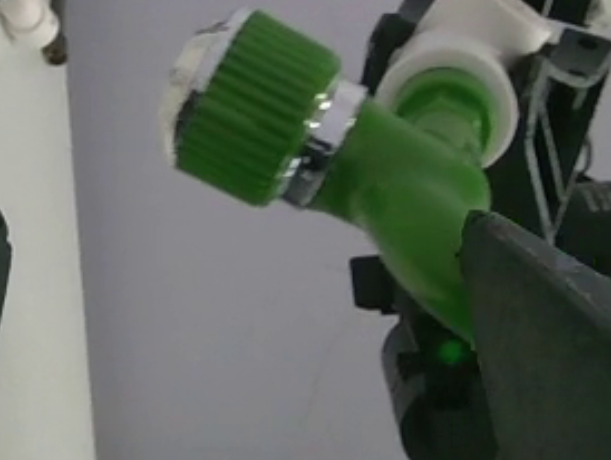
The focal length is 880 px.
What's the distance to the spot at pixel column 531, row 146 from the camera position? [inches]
About 10 in from the camera.
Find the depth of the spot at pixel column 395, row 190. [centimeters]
Its depth is about 18 cm.
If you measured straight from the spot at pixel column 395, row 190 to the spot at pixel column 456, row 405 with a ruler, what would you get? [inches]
I get 10 in.
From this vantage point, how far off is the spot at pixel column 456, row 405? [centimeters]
About 41 cm from the camera.
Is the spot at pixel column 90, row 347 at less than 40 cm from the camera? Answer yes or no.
No
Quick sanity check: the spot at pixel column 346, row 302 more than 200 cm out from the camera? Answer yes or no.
No
